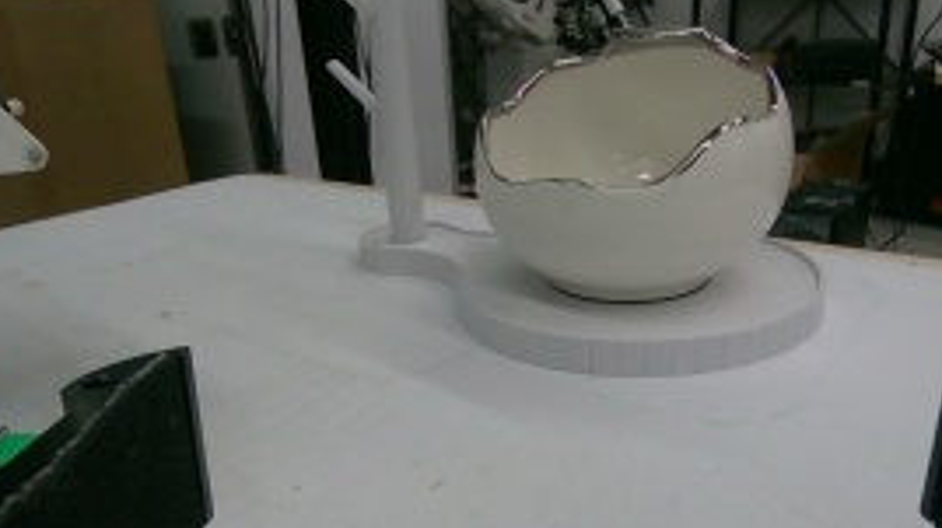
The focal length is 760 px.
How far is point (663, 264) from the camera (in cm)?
29.4
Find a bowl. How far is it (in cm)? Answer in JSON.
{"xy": [635, 145], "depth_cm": 35.7}
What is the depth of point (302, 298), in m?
0.398
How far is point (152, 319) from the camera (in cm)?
38.4
